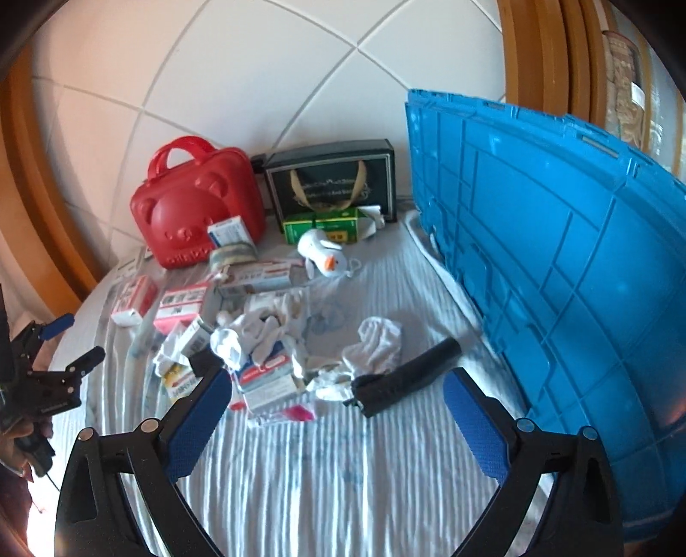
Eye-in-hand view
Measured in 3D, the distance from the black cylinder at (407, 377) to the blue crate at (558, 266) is twenty-one centimetres.
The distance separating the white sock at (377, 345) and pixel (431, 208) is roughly twenty-one centimetres.
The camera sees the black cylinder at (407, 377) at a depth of twenty-nine centimetres.
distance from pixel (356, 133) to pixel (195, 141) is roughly forty-one centimetres
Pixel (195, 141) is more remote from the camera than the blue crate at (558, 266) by twenty-nine centimetres.
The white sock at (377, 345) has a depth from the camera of thirty-four centimetres.
